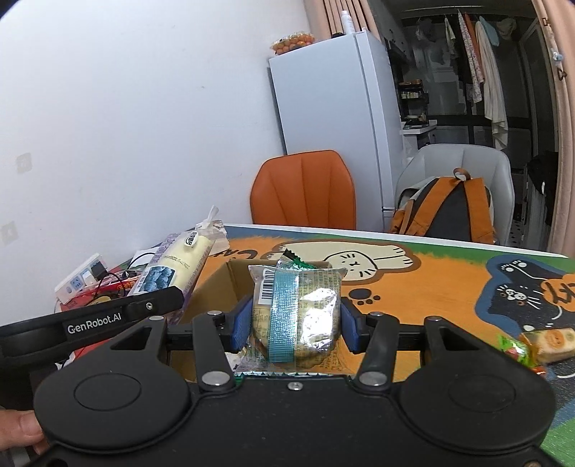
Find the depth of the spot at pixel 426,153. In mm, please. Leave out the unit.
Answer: 910
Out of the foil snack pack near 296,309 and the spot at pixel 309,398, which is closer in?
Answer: spot at pixel 309,398
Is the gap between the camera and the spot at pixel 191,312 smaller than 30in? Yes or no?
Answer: Yes.
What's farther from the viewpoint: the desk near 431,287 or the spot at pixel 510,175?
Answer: spot at pixel 510,175
